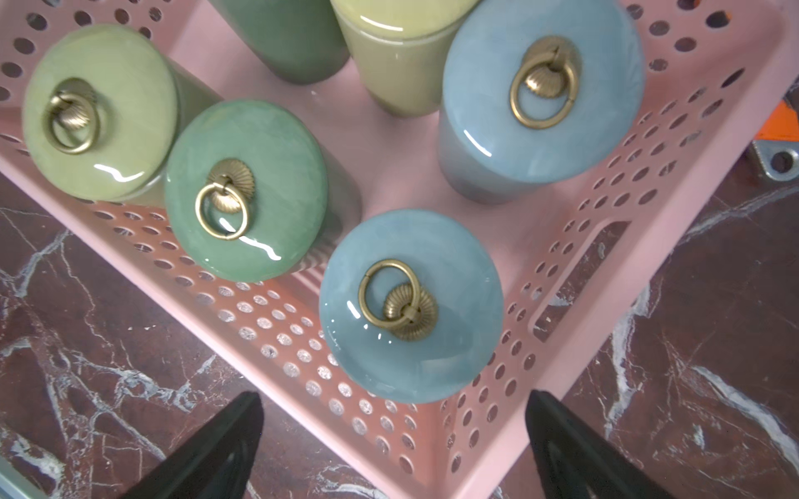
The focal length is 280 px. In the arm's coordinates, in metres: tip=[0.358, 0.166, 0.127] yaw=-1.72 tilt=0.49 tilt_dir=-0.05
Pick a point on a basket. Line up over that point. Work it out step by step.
Basket: pixel (720, 49)
Spot straight below the gripper: (396, 377)
Gap right in the image: about 0.150 m
Gap up in the image: about 0.139 m
Image right, in the arm's axes = (cos(yaw), sin(yaw)) = (cos(-1.72), sin(-1.72)) = (-0.149, -0.989)
Image up, in the arm's axes = (-sin(yaw), cos(yaw)) = (0.989, -0.149)
Move = gap right * image right + gap up * image up = 0.150 * (-0.149, -0.989) + 0.139 * (0.989, -0.149) = (0.115, -0.169) m
Target = tip + move = (0.358, 0.166) + (0.115, -0.169) = (0.473, -0.003) m
Length of the move = sqrt(0.115^2 + (-0.169)^2) = 0.204 m
Lined up to begin with (within 0.02 m)? 0.204 >= 0.02, so no
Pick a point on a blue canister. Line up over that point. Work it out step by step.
Blue canister: pixel (412, 290)
Spot straight below the gripper: (396, 377)
Gap right in the image: about 0.006 m
Gap up in the image: about 0.034 m
Image right, in the arm's axes = (cos(yaw), sin(yaw)) = (cos(-1.72), sin(-1.72)) = (-0.149, -0.989)
Image up, in the arm's axes = (-sin(yaw), cos(yaw)) = (0.989, -0.149)
Move = gap right * image right + gap up * image up = 0.006 * (-0.149, -0.989) + 0.034 * (0.989, -0.149) = (0.033, -0.011) m
Target = tip + move = (0.358, 0.166) + (0.033, -0.011) = (0.391, 0.155) m
Length of the move = sqrt(0.033^2 + (-0.011)^2) = 0.035 m
Lined up to begin with (within 0.02 m)? 0.035 >= 0.02, so no
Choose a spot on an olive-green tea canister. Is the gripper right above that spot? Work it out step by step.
Olive-green tea canister: pixel (112, 101)
Spot straight below the gripper: (396, 377)
Gap right in the image: about -0.127 m
Gap up in the image: about 0.109 m
Image right, in the arm's axes = (cos(yaw), sin(yaw)) = (cos(-1.72), sin(-1.72)) = (-0.149, -0.989)
Image up, in the arm's axes = (-sin(yaw), cos(yaw)) = (0.989, -0.149)
Move = gap right * image right + gap up * image up = -0.127 * (-0.149, -0.989) + 0.109 * (0.989, -0.149) = (0.127, 0.109) m
Target = tip + move = (0.358, 0.166) + (0.127, 0.109) = (0.485, 0.275) m
Length of the move = sqrt(0.127^2 + 0.109^2) = 0.167 m
Lined up (within 0.02 m)? 0.167 >= 0.02, so no
